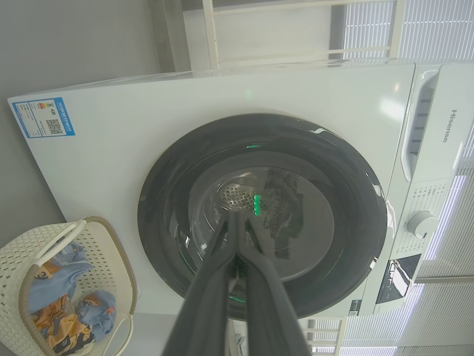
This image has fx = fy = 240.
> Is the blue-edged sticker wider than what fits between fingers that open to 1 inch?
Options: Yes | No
Yes
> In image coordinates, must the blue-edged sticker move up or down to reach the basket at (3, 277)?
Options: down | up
down
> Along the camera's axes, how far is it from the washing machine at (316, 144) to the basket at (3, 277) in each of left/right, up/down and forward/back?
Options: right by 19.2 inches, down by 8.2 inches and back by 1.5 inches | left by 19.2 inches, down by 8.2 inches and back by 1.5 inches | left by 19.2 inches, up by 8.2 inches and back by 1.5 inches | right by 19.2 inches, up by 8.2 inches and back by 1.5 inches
left by 19.2 inches, down by 8.2 inches and back by 1.5 inches
